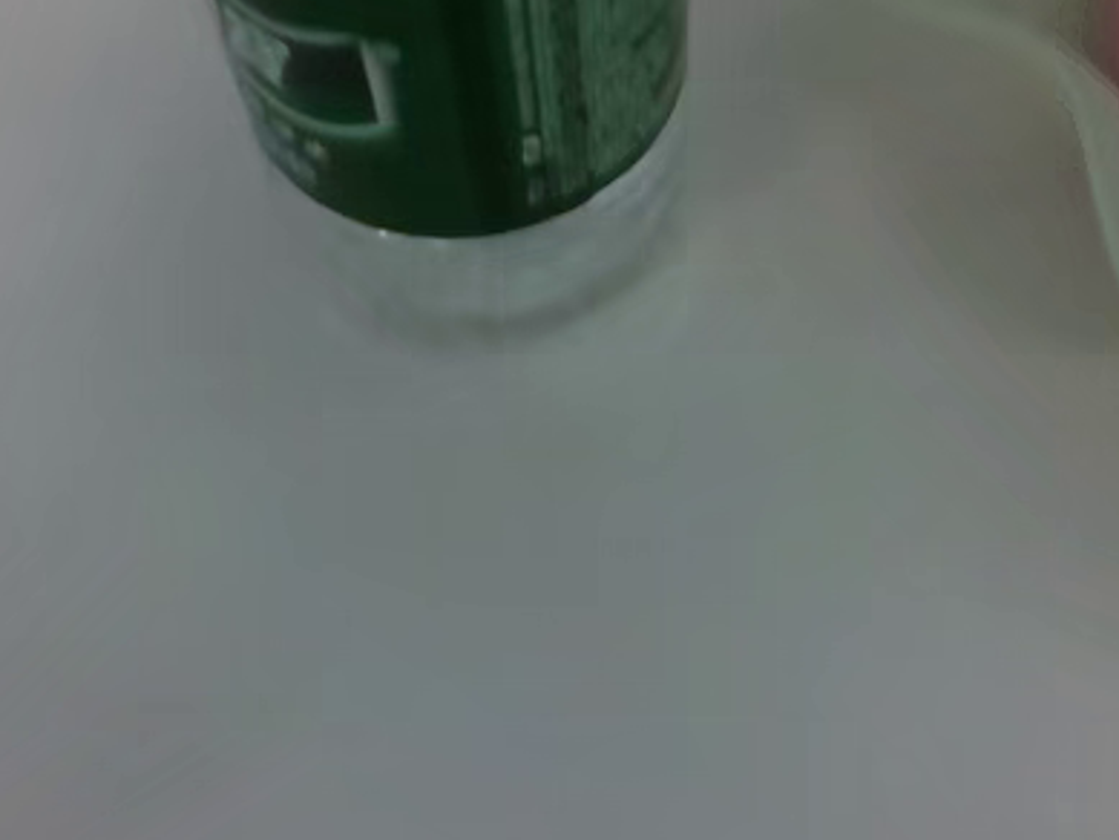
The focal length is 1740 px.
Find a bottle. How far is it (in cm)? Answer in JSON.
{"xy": [447, 41], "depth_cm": 18.8}
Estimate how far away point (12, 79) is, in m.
0.28
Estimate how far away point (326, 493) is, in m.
0.24
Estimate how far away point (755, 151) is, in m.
0.26
